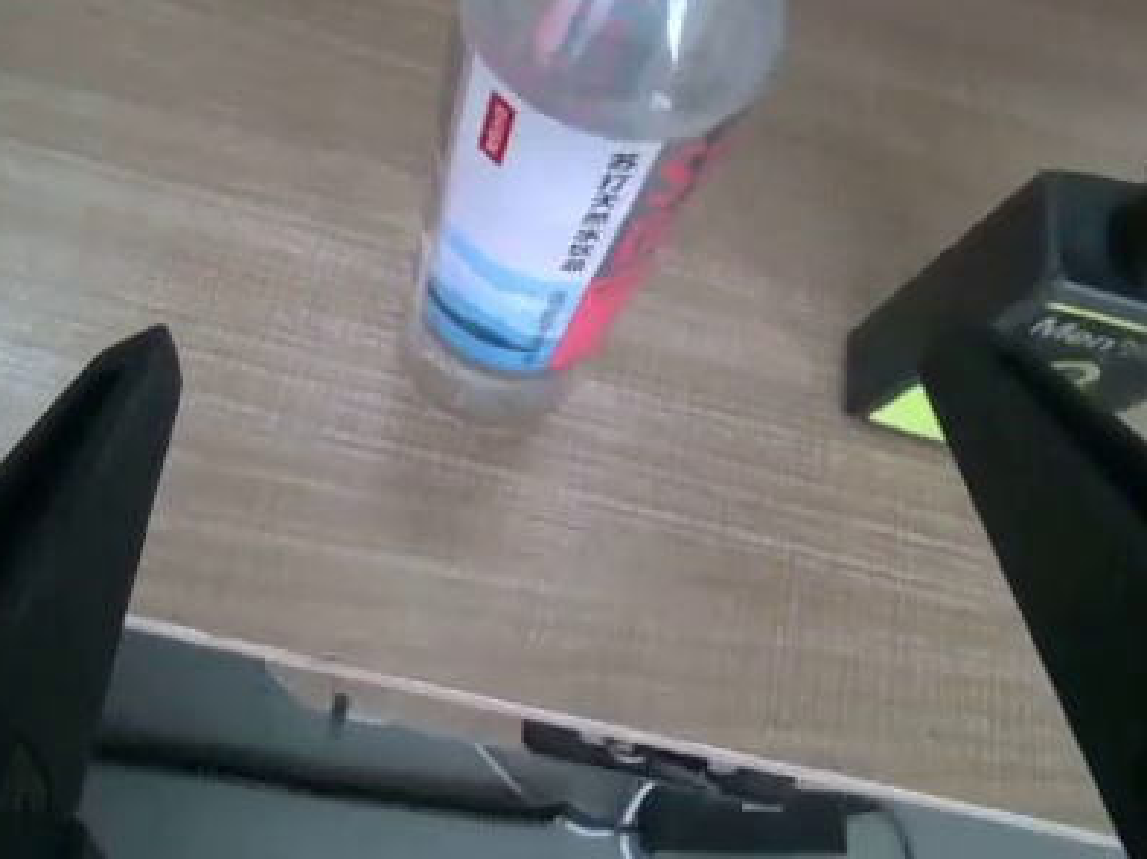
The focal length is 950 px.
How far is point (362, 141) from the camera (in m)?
0.337
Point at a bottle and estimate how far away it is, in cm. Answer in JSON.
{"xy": [621, 36], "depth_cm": 15.1}
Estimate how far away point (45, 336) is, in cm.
29.3
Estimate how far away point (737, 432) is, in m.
0.316
